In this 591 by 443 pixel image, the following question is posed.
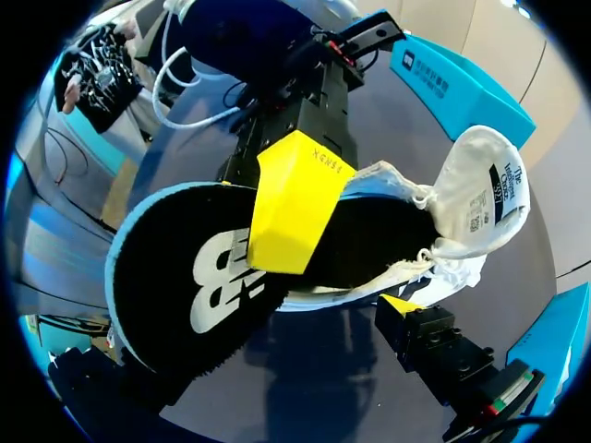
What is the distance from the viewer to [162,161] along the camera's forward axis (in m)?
0.277

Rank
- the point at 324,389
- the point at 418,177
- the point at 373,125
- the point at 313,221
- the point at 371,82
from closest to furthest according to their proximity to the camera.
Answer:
the point at 313,221
the point at 324,389
the point at 418,177
the point at 373,125
the point at 371,82

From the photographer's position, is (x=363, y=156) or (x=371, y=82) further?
(x=371, y=82)

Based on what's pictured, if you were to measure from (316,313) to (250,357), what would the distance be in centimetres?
8.8

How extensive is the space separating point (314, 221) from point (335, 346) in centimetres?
16.8

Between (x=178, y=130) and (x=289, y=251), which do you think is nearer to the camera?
(x=289, y=251)

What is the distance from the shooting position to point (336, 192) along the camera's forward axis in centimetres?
6.0

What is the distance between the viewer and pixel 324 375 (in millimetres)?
159

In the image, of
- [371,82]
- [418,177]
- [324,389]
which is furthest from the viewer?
[371,82]

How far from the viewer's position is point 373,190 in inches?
4.98

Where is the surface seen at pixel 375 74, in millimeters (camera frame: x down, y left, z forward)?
(-413, -181, 382)

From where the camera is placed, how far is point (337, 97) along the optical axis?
6.0cm

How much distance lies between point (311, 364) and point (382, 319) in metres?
0.121

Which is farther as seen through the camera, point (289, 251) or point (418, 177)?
point (418, 177)

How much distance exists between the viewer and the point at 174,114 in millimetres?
343

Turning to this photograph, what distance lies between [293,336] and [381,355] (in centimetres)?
9.8

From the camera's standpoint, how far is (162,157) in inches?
11.10

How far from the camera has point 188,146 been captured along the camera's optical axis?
0.937 ft

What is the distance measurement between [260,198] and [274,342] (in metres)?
0.174

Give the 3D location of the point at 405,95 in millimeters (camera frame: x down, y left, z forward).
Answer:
(-311, -230, 339)

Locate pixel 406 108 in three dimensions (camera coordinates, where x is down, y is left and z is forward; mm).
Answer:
(-250, -207, 316)

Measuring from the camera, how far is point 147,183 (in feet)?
0.852

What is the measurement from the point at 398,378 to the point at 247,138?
261 mm
